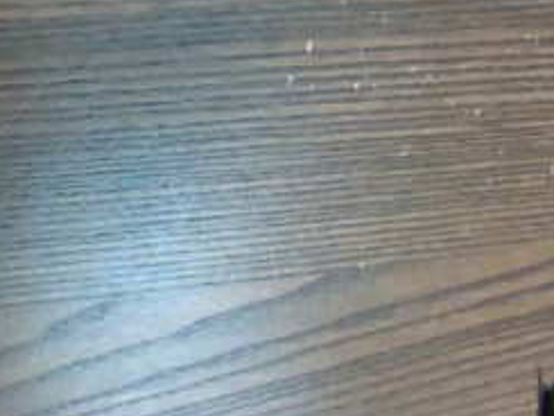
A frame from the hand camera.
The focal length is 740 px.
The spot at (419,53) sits 212 mm from the camera.
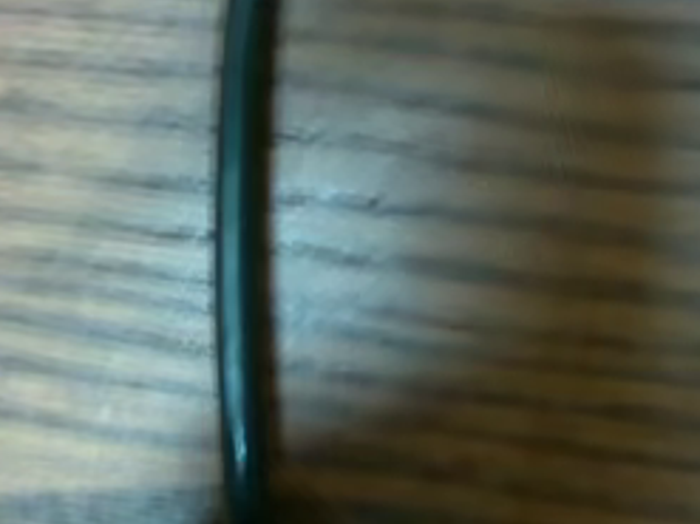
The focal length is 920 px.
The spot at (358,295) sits 91 mm from the camera.
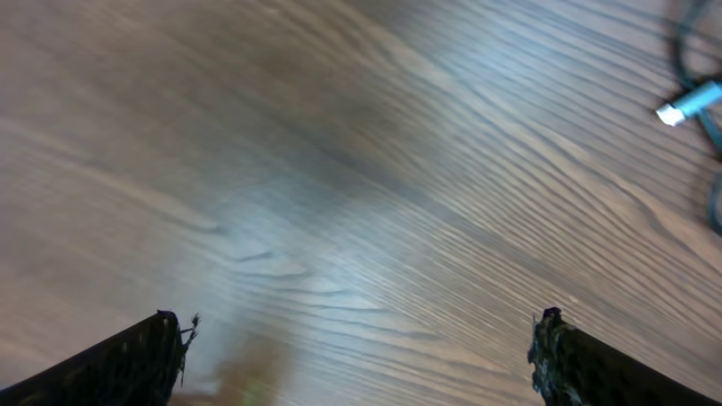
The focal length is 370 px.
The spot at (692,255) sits 242 mm from the camera.
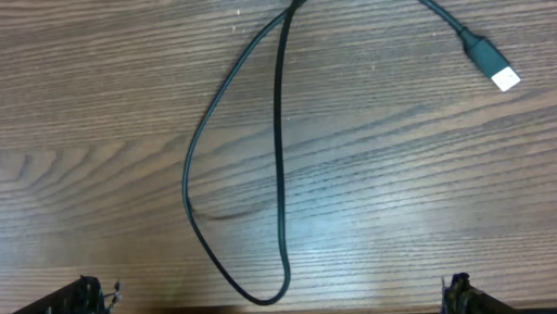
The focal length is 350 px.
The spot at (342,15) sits 234 mm from the camera.
